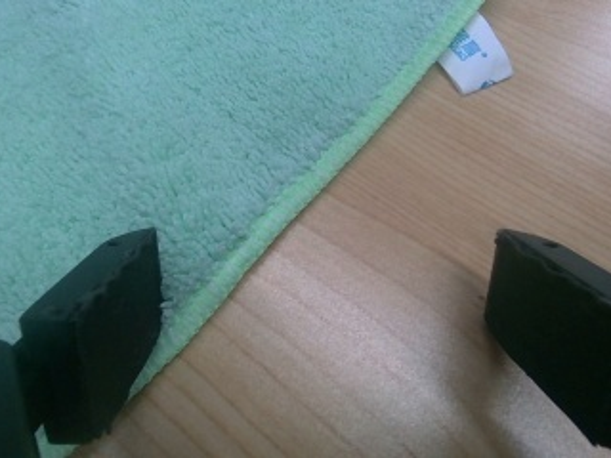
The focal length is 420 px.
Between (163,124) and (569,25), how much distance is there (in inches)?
5.77

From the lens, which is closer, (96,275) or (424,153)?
(96,275)

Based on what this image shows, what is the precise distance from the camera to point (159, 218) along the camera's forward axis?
97mm

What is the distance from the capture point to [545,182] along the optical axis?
0.400ft

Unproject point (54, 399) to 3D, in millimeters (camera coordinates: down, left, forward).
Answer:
(26, 38, 61)

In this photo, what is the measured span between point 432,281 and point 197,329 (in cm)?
6.0

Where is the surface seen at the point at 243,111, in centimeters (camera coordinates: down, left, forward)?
(-3.2, 1.7, 11.3)

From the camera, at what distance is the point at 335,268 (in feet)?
0.356

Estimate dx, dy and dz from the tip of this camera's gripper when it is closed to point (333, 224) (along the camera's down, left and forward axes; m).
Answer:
(-0.008, -0.003, 0.001)

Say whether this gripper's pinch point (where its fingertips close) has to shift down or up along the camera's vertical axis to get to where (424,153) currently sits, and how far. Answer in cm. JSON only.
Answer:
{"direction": "up", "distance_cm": 2.9}

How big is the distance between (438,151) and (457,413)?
72mm

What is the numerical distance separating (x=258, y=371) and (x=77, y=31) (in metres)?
0.122

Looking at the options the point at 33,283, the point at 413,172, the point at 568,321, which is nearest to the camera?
the point at 568,321

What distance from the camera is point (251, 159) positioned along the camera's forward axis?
0.104 metres

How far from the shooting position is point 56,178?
0.330 feet

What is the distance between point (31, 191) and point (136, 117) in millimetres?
32

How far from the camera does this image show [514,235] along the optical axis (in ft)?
0.275

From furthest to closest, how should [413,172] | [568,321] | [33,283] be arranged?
[413,172], [33,283], [568,321]

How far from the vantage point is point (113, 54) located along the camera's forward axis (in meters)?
0.125

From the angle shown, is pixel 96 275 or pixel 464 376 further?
pixel 464 376

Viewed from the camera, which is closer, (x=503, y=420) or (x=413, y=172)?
(x=503, y=420)

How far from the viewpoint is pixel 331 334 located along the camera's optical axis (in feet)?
0.332

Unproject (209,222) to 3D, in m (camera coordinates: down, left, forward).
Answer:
(-0.002, 0.023, 0.097)

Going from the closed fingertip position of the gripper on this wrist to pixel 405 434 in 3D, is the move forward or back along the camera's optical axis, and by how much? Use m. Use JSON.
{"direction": "back", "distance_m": 0.020}

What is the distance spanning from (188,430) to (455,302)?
0.070m

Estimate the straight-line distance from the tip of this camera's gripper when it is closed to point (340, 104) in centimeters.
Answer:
4.2

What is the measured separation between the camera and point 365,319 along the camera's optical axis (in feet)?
0.338
